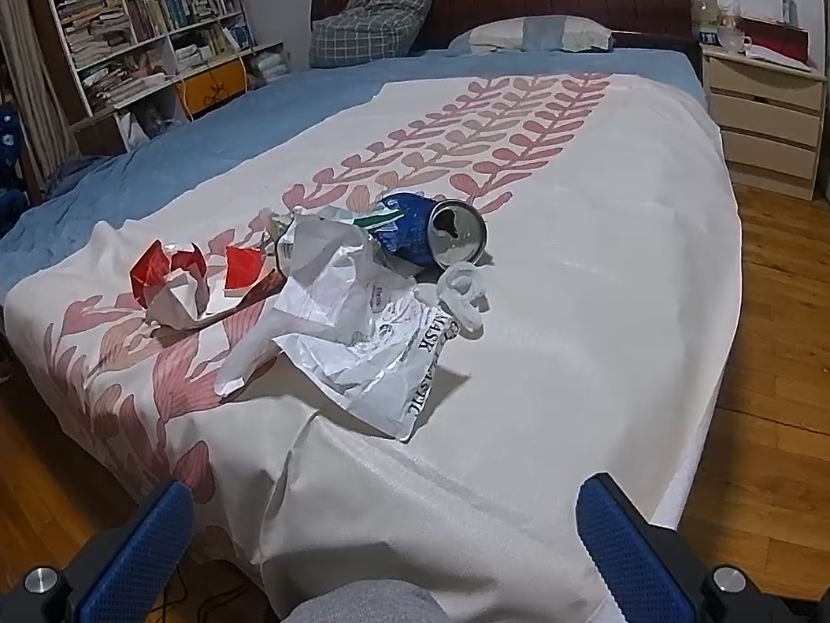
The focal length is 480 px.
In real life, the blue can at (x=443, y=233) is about 8.4 centimetres long.
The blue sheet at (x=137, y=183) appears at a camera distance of 106.2 centimetres.
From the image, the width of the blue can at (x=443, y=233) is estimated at 5.2 centimetres.
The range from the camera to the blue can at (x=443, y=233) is 35.6 centimetres.
